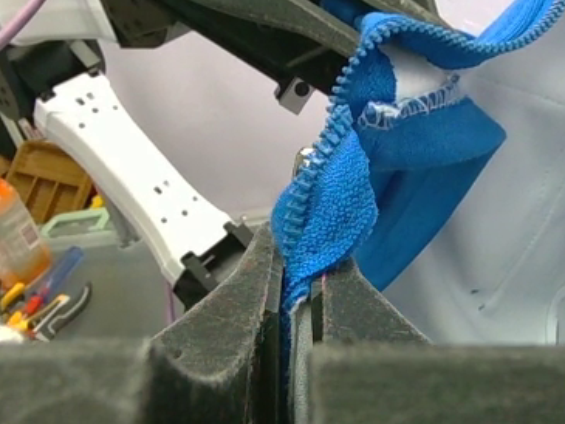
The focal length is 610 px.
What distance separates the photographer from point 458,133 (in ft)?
0.56

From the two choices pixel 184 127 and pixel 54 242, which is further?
pixel 54 242

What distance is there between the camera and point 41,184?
2388mm

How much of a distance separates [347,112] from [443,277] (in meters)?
0.16

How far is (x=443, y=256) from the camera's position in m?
0.25

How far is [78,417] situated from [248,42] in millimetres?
196

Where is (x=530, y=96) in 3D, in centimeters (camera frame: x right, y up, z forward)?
(8.2, 3.8, 19.3)

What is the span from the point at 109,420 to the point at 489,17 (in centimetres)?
68.6

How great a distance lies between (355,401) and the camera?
0.03 meters

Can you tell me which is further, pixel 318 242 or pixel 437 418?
pixel 318 242

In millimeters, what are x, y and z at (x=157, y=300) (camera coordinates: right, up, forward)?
(-147, -104, 744)

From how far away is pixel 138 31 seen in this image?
34.3 cm

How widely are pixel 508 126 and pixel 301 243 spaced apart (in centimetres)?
12.3

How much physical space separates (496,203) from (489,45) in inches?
4.41

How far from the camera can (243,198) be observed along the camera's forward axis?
860mm

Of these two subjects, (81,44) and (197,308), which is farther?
(81,44)

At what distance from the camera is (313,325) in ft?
0.30

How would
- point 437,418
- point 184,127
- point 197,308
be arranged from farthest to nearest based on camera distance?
1. point 184,127
2. point 197,308
3. point 437,418

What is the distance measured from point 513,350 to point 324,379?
0.034 ft

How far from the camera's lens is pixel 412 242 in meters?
0.20

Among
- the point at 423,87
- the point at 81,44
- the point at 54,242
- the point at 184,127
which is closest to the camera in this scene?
the point at 423,87

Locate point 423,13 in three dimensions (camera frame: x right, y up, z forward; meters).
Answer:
(0.037, 0.053, 0.155)

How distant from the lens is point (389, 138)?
0.477 feet
